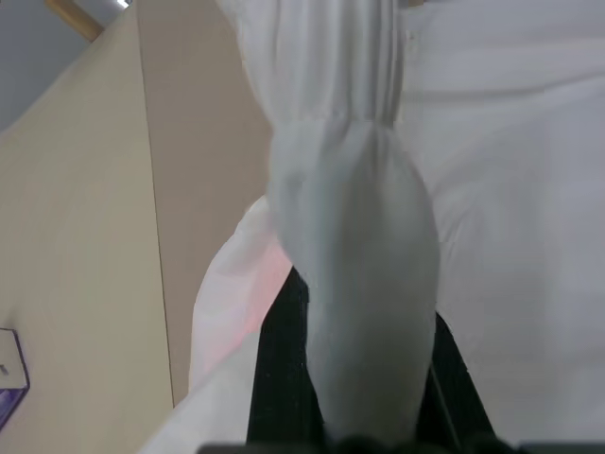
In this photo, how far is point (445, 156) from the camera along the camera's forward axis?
198 mm

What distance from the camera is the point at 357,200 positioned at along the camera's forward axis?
0.06m

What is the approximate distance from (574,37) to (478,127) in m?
0.06

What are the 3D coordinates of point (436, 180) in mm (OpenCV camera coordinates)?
(72, -26, 197)

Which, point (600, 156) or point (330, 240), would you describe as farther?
point (600, 156)

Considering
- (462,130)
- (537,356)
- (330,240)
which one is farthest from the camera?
(462,130)

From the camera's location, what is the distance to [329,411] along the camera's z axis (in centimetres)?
5.9

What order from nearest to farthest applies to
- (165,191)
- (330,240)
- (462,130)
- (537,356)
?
(330,240) < (537,356) < (462,130) < (165,191)

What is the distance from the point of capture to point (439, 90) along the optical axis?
8.36 inches

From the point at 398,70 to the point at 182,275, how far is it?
0.26m

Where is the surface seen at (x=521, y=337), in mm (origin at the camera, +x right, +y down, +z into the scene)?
(93, 46, 155)

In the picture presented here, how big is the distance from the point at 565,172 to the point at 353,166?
15.3 cm

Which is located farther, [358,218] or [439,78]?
[439,78]

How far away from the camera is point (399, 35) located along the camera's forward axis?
6.8cm

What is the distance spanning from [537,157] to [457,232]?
0.167ft

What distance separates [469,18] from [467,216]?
0.12m

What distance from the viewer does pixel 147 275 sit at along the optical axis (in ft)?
1.05

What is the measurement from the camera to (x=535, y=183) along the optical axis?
0.17 m

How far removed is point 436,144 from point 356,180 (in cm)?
15.9

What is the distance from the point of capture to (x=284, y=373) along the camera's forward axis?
0.06 meters

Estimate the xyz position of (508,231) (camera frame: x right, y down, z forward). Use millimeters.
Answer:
(96, 1, 172)

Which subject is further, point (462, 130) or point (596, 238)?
point (462, 130)

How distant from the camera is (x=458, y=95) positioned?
20.5 cm
